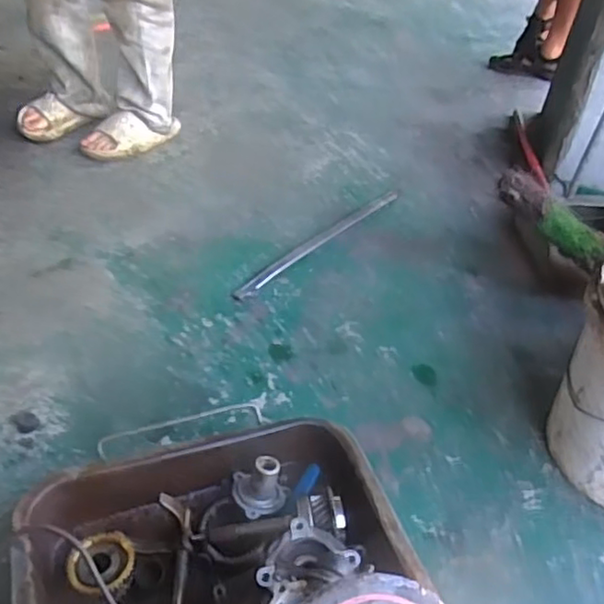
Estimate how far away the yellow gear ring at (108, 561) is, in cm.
78.5
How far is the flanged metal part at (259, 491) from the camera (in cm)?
89.3
